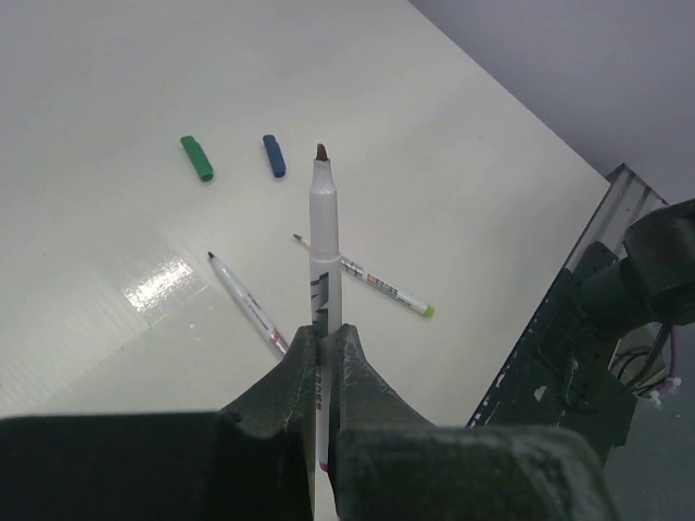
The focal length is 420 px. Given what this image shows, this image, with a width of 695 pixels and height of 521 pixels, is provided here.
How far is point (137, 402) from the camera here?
25.5cm

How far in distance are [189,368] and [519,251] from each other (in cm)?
34.8

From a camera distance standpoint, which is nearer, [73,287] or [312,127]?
[73,287]

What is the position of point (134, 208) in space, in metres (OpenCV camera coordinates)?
(-0.165, -0.042, 0.316)

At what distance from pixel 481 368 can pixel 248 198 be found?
0.25 metres

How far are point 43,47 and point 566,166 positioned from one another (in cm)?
59.6

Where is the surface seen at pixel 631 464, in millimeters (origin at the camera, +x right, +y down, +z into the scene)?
(246, 176, 368)

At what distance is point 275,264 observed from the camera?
337 mm

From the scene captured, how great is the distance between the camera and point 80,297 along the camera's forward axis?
273 mm

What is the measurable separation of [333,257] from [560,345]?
1.132ft

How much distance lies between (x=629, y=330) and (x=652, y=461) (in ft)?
0.39

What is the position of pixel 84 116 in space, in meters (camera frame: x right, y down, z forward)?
(-0.217, -0.119, 0.337)

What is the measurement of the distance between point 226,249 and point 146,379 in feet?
0.36

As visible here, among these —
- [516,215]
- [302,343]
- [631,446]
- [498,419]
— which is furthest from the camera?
[516,215]

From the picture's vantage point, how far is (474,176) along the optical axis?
0.48m

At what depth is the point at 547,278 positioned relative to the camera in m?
0.45

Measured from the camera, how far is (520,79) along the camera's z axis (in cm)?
62.6

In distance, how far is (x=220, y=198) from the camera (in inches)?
13.69

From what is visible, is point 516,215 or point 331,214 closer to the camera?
point 331,214

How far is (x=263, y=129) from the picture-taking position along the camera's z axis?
0.40 metres

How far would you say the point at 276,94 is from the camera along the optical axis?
0.43m

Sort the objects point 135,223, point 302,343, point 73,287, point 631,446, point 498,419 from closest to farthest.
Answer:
point 302,343, point 73,287, point 135,223, point 498,419, point 631,446

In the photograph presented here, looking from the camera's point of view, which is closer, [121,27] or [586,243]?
[121,27]
